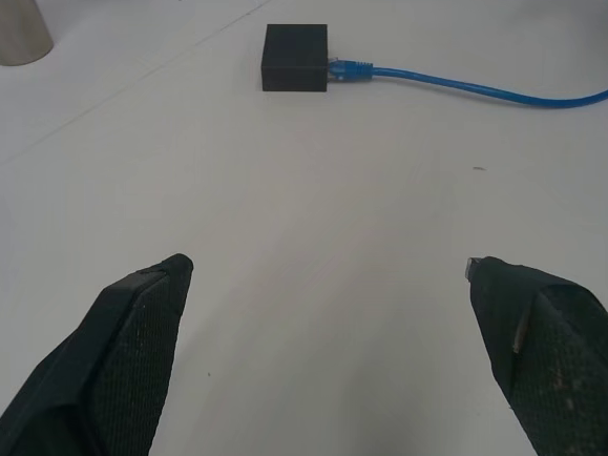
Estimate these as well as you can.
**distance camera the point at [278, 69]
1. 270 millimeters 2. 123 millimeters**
1

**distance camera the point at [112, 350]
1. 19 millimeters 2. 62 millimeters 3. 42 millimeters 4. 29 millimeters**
2

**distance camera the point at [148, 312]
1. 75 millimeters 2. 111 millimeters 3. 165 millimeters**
1

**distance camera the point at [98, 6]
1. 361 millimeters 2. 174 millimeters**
1

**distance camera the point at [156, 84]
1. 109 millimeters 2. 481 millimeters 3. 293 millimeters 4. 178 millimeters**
3

